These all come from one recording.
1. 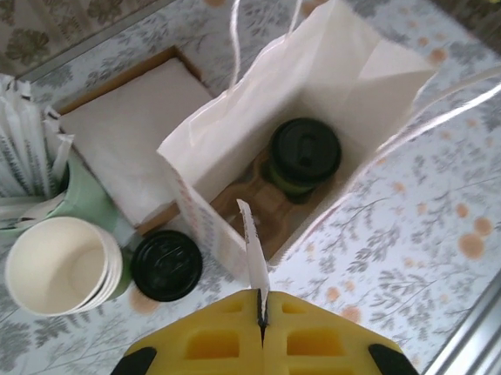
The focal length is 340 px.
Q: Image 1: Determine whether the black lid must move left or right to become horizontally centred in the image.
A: right
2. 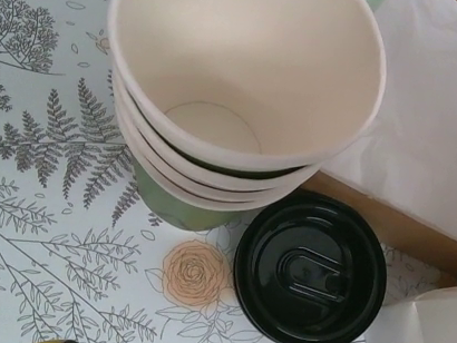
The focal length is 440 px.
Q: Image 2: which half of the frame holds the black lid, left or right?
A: right
